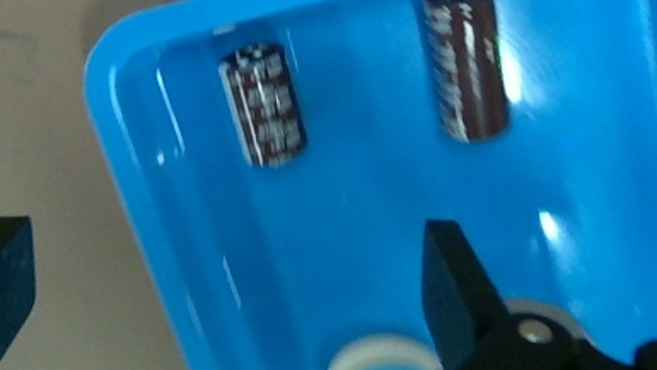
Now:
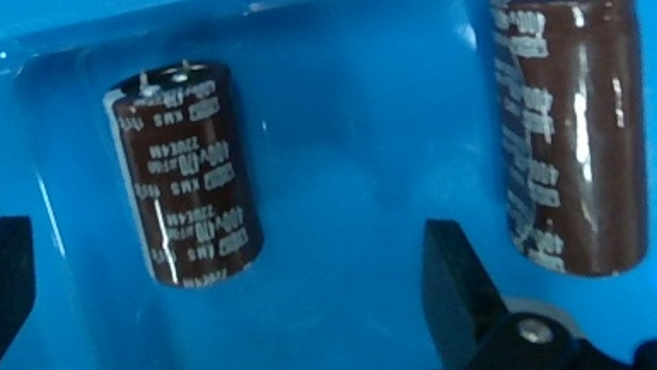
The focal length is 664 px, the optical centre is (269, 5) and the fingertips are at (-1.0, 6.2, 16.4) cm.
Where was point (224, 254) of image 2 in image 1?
[289, 147]
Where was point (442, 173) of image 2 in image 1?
[403, 95]
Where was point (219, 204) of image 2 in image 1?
[285, 120]
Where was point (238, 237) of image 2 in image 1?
[295, 137]
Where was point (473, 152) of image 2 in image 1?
[420, 82]
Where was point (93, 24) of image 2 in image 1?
[213, 30]
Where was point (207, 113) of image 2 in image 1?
[276, 72]
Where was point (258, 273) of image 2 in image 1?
[307, 155]
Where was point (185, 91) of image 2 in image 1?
[265, 61]
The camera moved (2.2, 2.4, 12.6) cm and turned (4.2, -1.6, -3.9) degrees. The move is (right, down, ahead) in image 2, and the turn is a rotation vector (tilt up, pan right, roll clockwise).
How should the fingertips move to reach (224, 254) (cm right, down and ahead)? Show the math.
Same point in image 1: (289, 147)
Lens distortion: small
With the camera's turn undone = (289, 147) rotated by (-4.2, 1.6, 3.9) degrees = (297, 201)
Disparity in x = 297 - 224 = 73 px
Pixels from centre = 297 - 269 = 28 px
Depth = (focal length * move right - pixels from centre * move ahead) / disparity = (664 * 2.2 - 28 * 12.6) / 73 = (1460.8 - 352.8) / 73 = 1108 / 73 = 15.2 cm
Right of the camera = (x - centre x) * depth / focal length = (224 - 269) * 15.2 / 664 = -1.0 cm
Down from the camera = (y - centre y) * depth / focal length = (254 - 5) * 15.2 / 664 = 5.7 cm
Offset = (right, down, depth) - fingertips = (-1.0, 5.7, 15.2) - (-1.0, 6.2, 16.4) = (0.0, -0.5, -1.2) cm
Would the fingertips close on that exact spot? yes
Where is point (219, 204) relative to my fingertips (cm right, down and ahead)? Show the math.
Same point in image 1: (285, 120)
Lens distortion: small
With the camera's turn undone = (285, 120) rotated by (-4.2, 1.6, 3.9) degrees = (294, 172)
Disparity in x = 294 - 219 = 75 px
Pixels from centre = 294 - 269 = 25 px
Depth = (focal length * move right - pixels from centre * move ahead) / disparity = (664 * 2.2 - 25 * 12.6) / 75 = (1460.8 - 315) / 75 = 1145.8 / 75 = 15.3 cm
Right of the camera = (x - centre x) * depth / focal length = (219 - 269) * 15.3 / 664 = -1.2 cm
Down from the camera = (y - centre y) * depth / focal length = (204 - 5) * 15.3 / 664 = 4.6 cm
Offset = (right, down, depth) - fingertips = (-1.2, 4.6, 15.3) - (-1.0, 6.2, 16.4) = (-0.2, -1.6, -1.1) cm
Would the fingertips close on that exact spot? maybe
